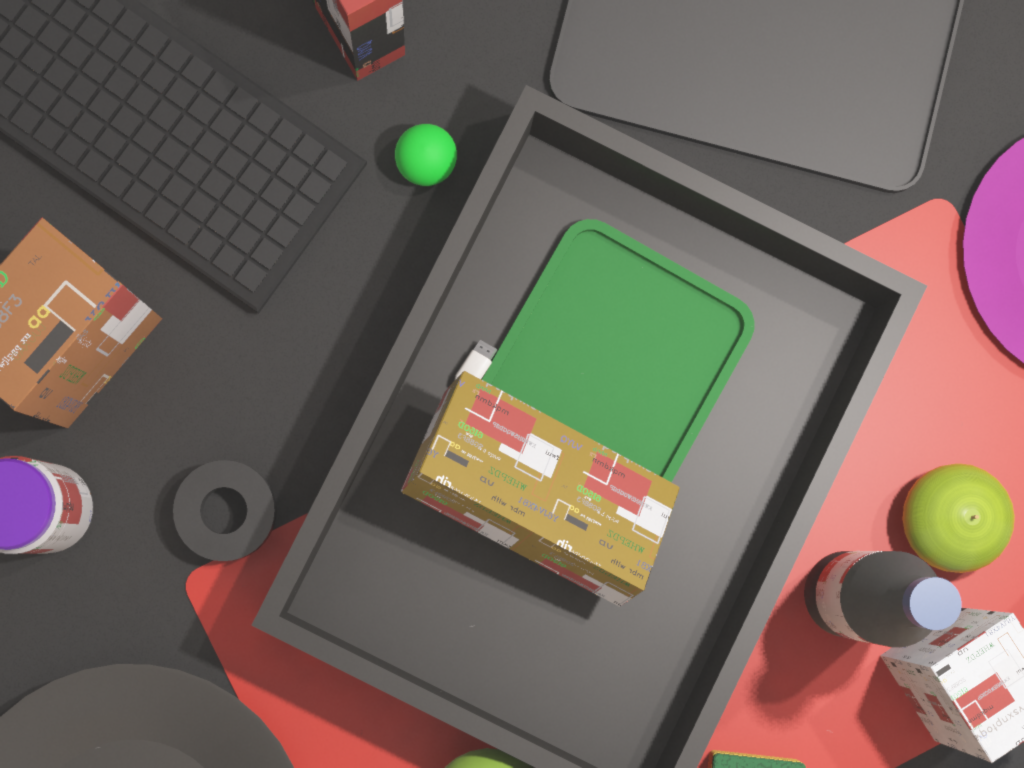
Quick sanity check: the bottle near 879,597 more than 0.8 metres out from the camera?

Yes.

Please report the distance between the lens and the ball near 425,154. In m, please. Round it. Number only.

1.3

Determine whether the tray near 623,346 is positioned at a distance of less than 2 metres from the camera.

Yes.

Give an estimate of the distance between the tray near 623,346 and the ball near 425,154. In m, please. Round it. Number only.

0.2

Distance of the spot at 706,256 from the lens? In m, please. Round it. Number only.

1.3

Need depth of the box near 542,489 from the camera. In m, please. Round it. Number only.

1.2

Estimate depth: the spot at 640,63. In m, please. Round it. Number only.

1.3

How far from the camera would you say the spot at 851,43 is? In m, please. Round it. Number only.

1.3

